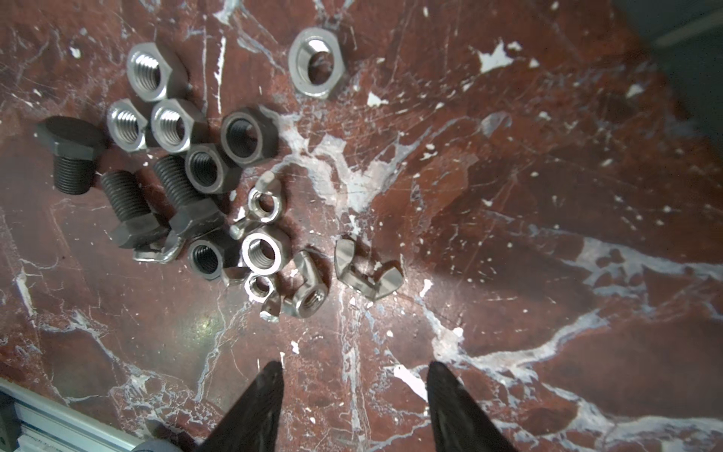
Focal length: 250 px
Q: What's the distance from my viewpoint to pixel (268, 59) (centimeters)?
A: Looks like 12.4 cm.
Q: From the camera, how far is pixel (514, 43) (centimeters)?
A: Roughly 10.1 cm.
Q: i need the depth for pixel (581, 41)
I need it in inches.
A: Pixel (581, 41) sits about 3.8 in away.
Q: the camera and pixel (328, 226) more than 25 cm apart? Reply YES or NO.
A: NO
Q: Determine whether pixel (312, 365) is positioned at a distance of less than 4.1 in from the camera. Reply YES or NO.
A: NO
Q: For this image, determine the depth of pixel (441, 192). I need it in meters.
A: Depth: 0.121 m.
